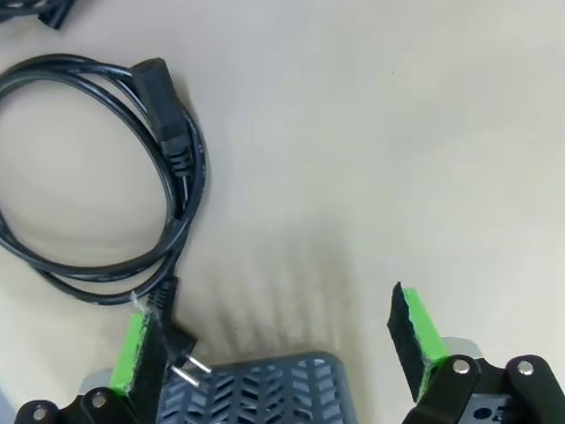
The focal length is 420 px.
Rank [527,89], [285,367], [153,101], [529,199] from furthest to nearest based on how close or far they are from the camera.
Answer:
[285,367] → [529,199] → [527,89] → [153,101]

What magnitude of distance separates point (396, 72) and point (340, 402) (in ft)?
0.611

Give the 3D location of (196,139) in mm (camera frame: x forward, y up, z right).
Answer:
(212, 37, -45)

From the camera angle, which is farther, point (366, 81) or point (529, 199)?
point (529, 199)

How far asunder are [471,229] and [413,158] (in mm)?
61

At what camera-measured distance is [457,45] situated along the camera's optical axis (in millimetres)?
203

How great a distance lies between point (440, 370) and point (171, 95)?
163mm

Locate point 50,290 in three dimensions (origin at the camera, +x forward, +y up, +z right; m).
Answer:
(0.257, -0.054, -0.160)

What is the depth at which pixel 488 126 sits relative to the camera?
8.61 inches

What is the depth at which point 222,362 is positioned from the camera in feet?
0.903

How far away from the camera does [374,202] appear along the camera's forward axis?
0.770 feet

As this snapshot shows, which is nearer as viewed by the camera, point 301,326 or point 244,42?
point 244,42

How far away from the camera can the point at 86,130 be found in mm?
221

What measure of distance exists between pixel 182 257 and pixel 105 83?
0.111 m

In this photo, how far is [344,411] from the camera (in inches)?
8.52

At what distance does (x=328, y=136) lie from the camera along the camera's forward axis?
222 mm

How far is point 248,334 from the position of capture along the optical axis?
26.6 cm

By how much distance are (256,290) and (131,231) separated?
8.4 centimetres

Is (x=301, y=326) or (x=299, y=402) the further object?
(x=301, y=326)

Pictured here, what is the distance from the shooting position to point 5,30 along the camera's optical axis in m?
0.198

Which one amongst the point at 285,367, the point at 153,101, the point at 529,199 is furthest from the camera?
the point at 285,367

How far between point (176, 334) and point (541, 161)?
25.3cm

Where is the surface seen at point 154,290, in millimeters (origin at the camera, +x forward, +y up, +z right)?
(244, -47, -77)
